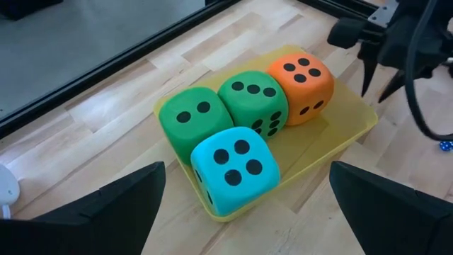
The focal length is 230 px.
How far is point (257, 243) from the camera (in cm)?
27.8
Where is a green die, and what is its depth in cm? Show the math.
Pixel: (194, 115)
Opposite edges: (168, 139), (222, 102)
Size in the image = √((222 - 168)² + (139 - 102)²) = 65 px
Real size ≈ 7.9 cm
Distance = focal length · real size / size in the image = 230 · 7.9 / 65 = 28.0 cm
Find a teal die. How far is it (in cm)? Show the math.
Pixel: (235, 166)
Opposite edges: (214, 135), (252, 200)
Size in the image = √((252 - 214)² + (200 - 135)²) = 75 px
Real size ≈ 8.0 cm
Distance = focal length · real size / size in the image = 230 · 8.0 / 75 = 24.5 cm
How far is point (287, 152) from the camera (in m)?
0.342
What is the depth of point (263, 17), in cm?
53.2
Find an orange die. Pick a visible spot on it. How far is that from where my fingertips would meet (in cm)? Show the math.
Where the fingertips would meet: pixel (249, 169), depth ≈ 11.0 cm
Orange die: pixel (302, 75), depth ≈ 31.6 cm
Forward = object depth - fingertip depth = 31.6 - 11.0 = 20.6 cm
Right of the fingertips ≈ 9.2 cm
Down from the fingertips ≈ -9.4 cm
Straight-line distance = √(forward² + right² + down²) = √(20.6² + 9.2² + (-9.4)²) = 24.4 cm
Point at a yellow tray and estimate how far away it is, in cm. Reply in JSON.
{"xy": [306, 144], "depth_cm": 35.1}
